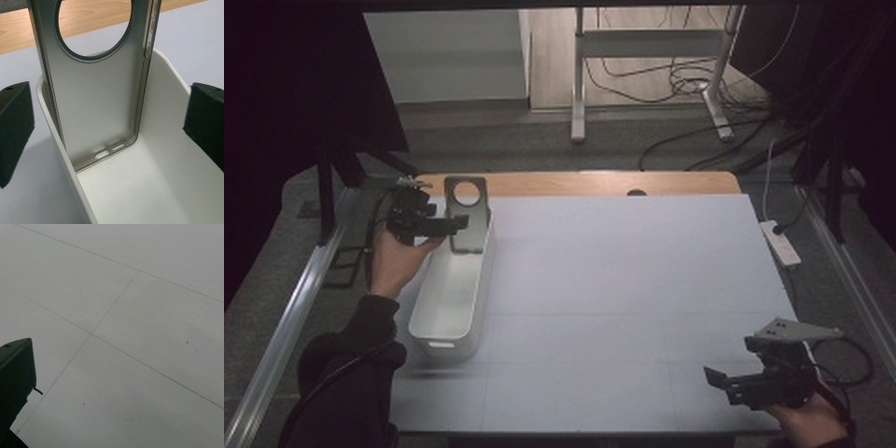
Query: The spot at pixel (157, 55) or the spot at pixel (158, 200), which one's closer?
Result: the spot at pixel (157, 55)
Query: Measure the case at (100, 88) to the spot at pixel (109, 116), straight line. (in centimetres)
Result: 3.4 cm
Query: I need to know if the case at (100, 88) is closer than 30 cm to the camera. Reply YES or NO.
Result: YES
